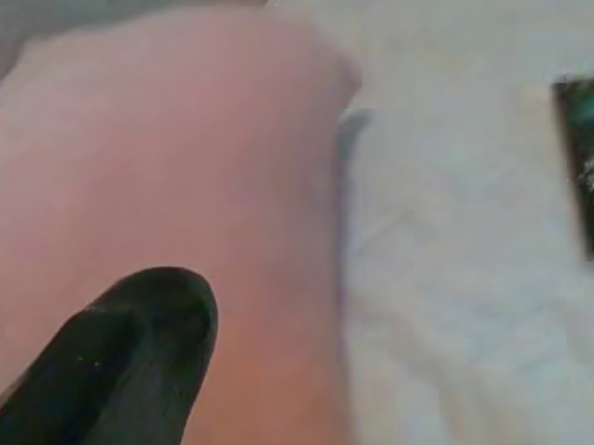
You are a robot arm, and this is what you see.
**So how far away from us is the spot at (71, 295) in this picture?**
around 24.5 cm

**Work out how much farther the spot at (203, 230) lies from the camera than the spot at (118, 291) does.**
around 18.1 cm

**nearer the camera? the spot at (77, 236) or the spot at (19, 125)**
the spot at (77, 236)

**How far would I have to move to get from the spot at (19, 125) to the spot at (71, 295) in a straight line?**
around 12.2 cm

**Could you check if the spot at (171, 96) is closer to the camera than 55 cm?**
yes

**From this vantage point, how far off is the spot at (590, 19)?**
around 60.3 cm

